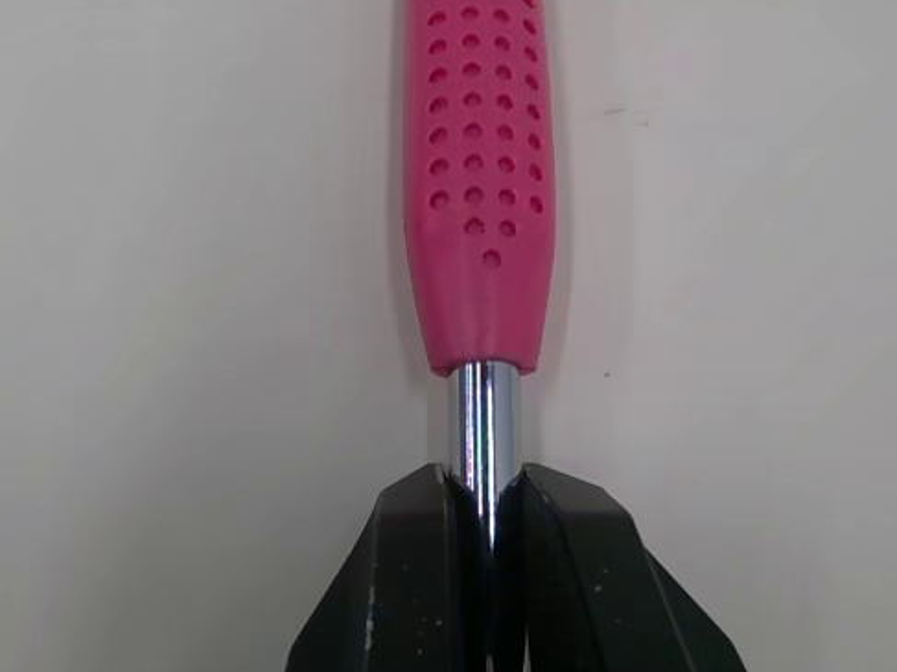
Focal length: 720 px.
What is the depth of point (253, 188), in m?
0.110
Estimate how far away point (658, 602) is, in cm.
6.5
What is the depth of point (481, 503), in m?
0.093
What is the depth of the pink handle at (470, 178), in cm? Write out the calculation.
Real size ≈ 2.1 cm
Edge pixels: (406, 178), (551, 178)
Size in the image = 551 - 406 = 145 px
Distance from the camera = focal length * real size / size in the image = 720 * 2.1 / 145 = 10.4 cm
